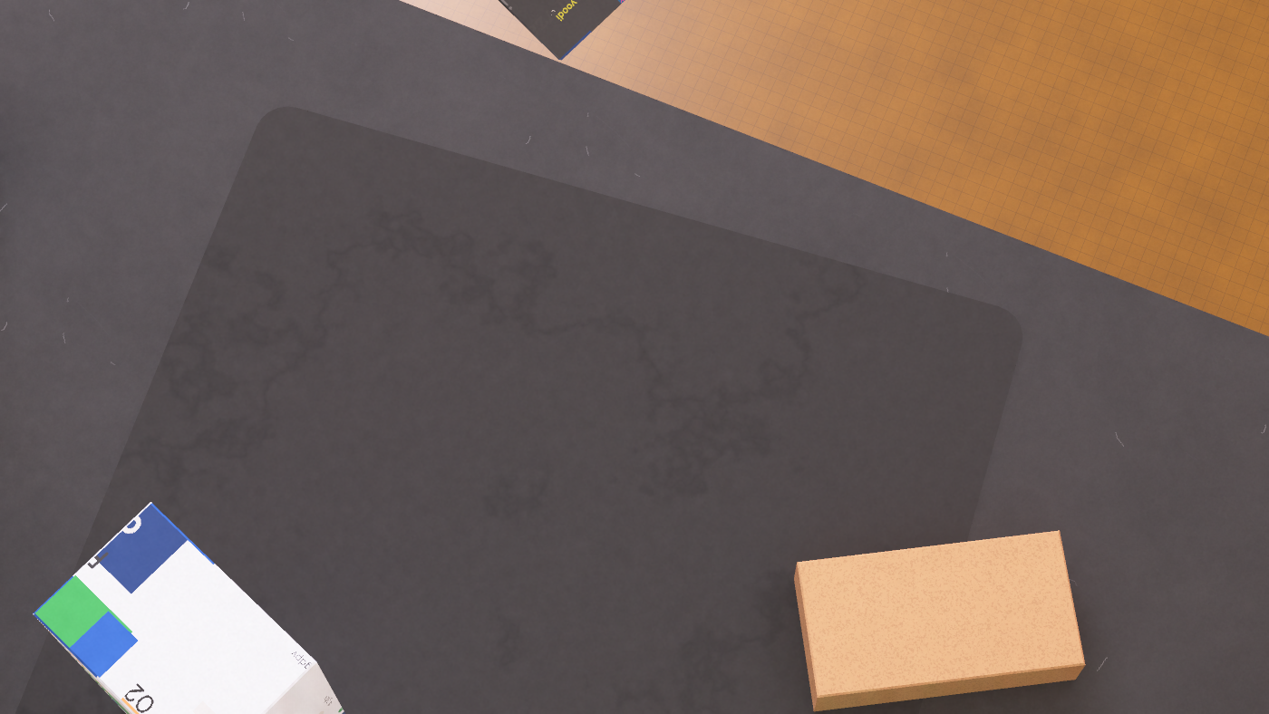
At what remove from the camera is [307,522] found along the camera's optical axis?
1116 millimetres

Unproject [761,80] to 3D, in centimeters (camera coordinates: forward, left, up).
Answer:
(194.1, -10.1, 22.0)

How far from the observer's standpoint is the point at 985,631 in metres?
1.065

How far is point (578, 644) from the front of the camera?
43.09 inches

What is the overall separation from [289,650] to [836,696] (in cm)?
25.6

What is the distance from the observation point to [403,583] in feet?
3.627

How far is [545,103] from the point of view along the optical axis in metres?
1.191

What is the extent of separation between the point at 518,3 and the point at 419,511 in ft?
1.048

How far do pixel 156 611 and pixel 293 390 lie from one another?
0.222m

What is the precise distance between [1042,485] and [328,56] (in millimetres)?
404

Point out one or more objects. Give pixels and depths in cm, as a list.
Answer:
- box (937, 621): 106.7 cm

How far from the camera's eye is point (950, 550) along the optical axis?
1.078m

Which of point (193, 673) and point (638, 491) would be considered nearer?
point (193, 673)

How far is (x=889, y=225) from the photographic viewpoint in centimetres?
116.6

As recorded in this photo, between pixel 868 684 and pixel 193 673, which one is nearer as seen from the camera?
pixel 193 673

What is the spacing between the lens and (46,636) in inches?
43.27

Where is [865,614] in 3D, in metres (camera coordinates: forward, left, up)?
(1.068, -0.101, -0.113)

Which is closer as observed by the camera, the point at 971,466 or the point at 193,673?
the point at 193,673
